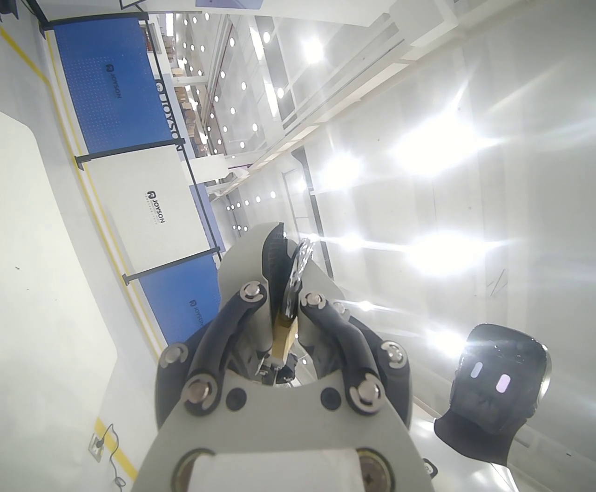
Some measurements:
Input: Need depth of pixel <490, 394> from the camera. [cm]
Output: 40.1 cm
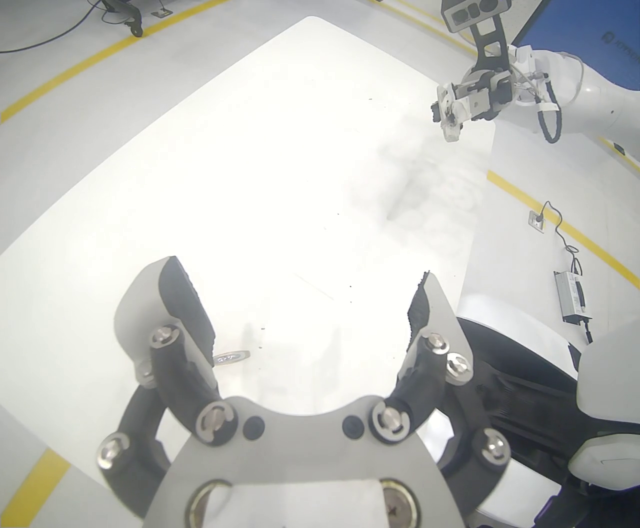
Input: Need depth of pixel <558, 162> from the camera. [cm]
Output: 170.5 cm
